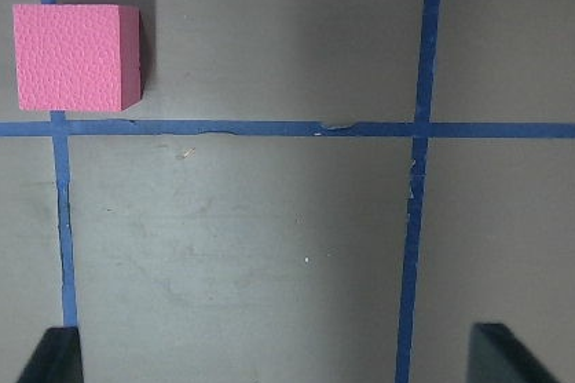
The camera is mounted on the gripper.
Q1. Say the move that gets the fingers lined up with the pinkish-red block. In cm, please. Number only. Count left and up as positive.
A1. 10.1, 6.3

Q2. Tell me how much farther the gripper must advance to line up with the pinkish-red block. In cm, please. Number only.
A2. 21.6

